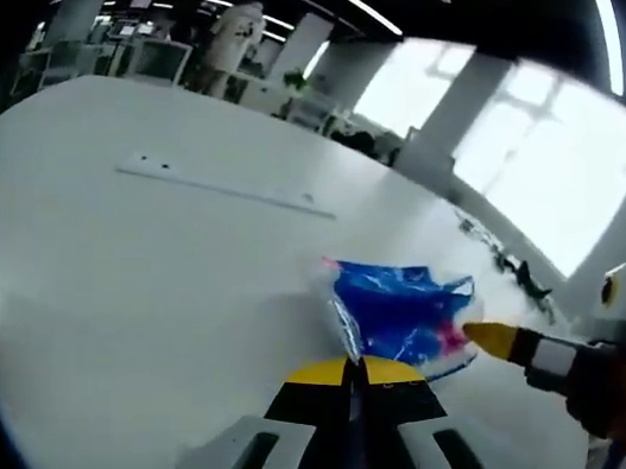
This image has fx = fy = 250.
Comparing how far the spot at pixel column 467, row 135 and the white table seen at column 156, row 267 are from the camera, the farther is the spot at pixel column 467, row 135.
